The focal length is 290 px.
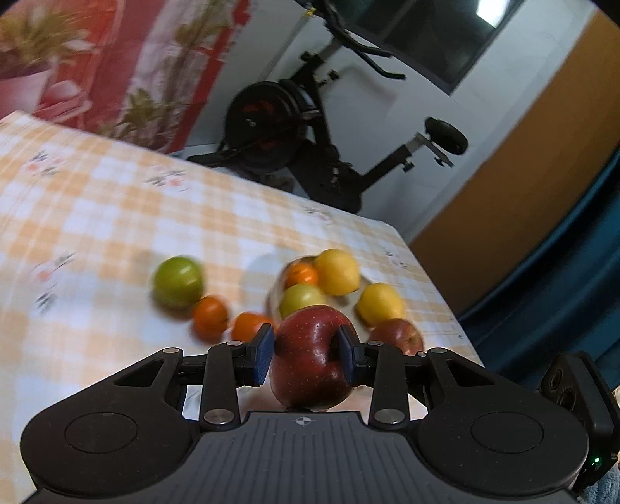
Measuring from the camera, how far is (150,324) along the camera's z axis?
8.49 inches

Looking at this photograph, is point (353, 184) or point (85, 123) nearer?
point (85, 123)

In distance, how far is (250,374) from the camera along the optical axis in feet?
0.315

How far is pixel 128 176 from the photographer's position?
1.038ft

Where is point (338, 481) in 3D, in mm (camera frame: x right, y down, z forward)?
(6, 40, 42)

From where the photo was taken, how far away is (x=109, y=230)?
0.249m

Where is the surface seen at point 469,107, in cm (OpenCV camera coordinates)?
(80.3, -74.6, 108.1)

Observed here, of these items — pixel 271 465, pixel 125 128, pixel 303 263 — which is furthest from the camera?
pixel 125 128

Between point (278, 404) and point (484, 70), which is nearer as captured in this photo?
point (278, 404)

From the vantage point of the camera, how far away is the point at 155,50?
1.635ft

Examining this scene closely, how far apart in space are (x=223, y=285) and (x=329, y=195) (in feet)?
3.507

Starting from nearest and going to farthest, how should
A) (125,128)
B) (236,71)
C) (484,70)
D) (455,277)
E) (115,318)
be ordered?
(115,318) < (125,128) < (455,277) < (484,70) < (236,71)

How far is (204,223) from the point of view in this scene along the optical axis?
34.0 centimetres

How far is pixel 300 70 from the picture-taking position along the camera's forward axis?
1.109 meters

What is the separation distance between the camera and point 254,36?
111.2 cm

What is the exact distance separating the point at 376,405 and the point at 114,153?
43.7 centimetres

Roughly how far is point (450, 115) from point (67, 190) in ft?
4.827

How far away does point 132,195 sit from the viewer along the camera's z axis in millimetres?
300

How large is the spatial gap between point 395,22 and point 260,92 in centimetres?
88.2

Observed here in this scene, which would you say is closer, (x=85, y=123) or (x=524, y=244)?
(x=85, y=123)

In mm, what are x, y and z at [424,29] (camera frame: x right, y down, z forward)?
(656, -1261, 1082)

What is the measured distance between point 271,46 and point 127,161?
4.478ft

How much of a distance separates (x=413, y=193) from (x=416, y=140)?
0.372m
